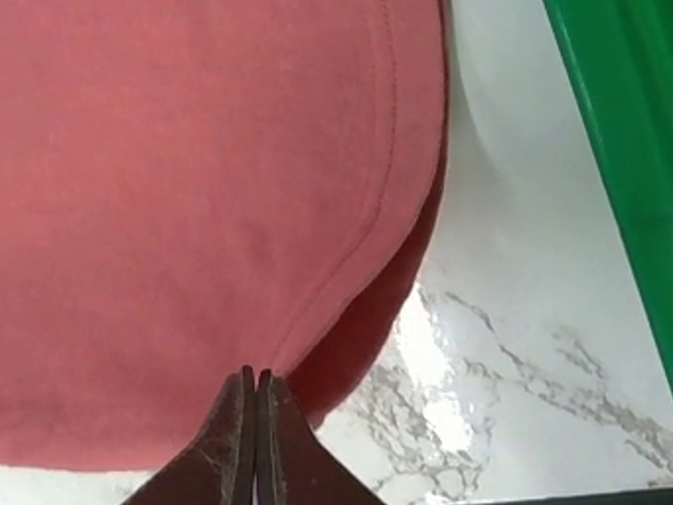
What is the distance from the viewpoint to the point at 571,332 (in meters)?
0.22

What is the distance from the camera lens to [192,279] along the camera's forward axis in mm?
248

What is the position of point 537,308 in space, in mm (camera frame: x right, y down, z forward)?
(57, 16, 223)

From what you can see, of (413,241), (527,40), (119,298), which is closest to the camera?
(527,40)

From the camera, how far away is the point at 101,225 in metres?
0.26

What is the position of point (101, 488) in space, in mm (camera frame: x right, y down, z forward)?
(-98, 99, 311)

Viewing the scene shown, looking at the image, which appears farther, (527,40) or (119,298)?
(119,298)

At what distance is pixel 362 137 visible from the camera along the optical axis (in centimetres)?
21.9

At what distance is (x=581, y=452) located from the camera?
0.23 meters

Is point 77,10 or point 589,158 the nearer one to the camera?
point 589,158

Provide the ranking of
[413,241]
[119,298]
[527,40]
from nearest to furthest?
[527,40], [413,241], [119,298]

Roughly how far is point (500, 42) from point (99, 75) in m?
0.12

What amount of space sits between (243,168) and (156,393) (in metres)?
0.09

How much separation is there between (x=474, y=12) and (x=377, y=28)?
25mm

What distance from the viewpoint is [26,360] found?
0.28 meters

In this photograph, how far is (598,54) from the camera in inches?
5.73

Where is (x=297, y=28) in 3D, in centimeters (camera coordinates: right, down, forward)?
(-1.1, -6.2, 21.7)

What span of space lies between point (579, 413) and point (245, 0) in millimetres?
152

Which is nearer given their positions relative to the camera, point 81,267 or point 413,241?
point 413,241

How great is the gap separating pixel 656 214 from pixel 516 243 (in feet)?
0.24

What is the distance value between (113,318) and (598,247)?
15.7 centimetres

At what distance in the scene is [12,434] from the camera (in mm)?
298

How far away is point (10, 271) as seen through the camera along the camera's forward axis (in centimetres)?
27.3
